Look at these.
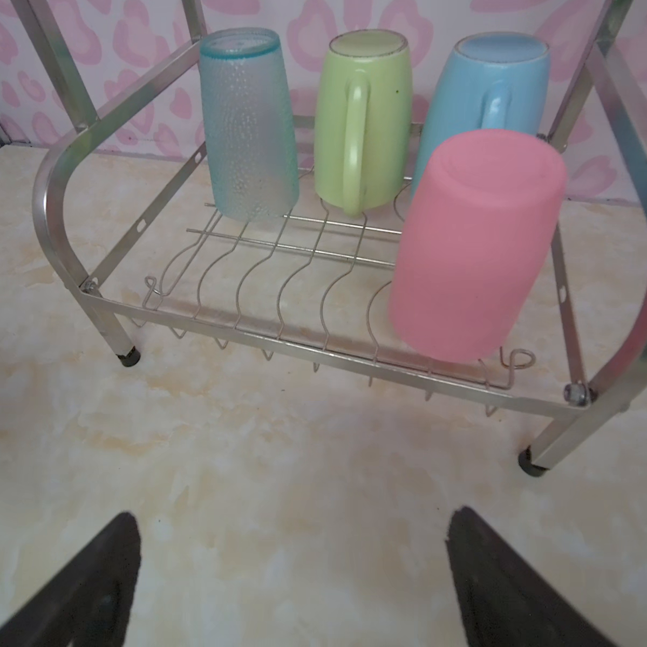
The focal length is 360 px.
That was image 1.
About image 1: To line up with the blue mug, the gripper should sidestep right.
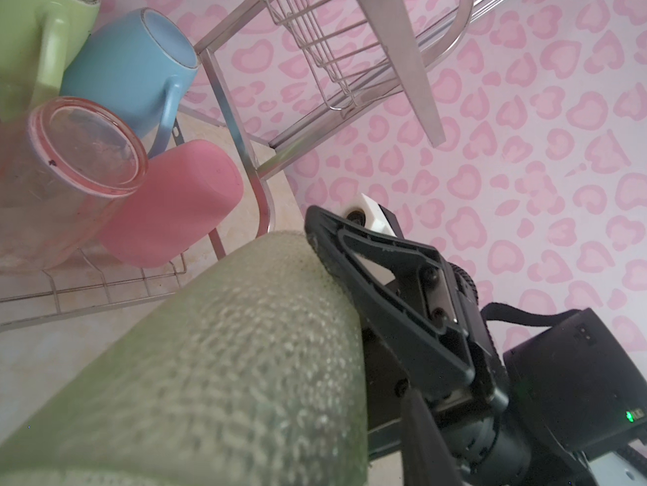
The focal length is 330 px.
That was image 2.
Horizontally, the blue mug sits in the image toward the left.
